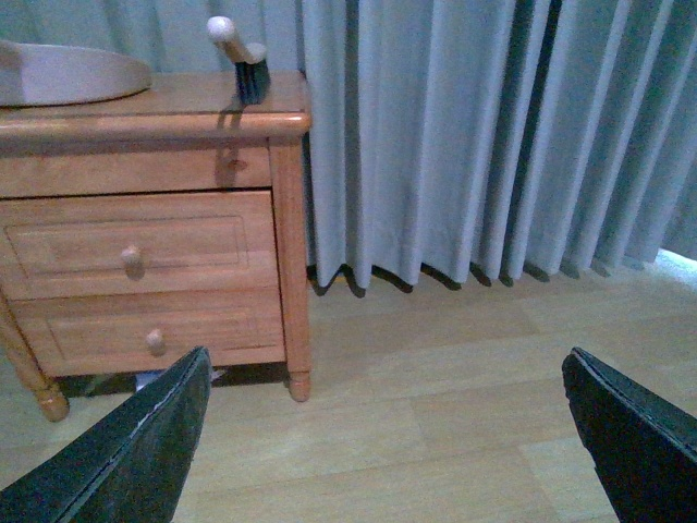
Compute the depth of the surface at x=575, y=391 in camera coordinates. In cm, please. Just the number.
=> 9.6
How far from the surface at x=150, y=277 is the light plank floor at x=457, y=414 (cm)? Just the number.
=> 56.8
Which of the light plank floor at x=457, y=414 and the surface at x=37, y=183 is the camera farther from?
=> light plank floor at x=457, y=414
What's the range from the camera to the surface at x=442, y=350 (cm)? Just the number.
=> 93.2
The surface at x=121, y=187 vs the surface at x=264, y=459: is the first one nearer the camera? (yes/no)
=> Yes.
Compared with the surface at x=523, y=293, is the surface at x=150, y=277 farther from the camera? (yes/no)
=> No.
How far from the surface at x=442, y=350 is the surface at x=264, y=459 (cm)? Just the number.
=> 43.4
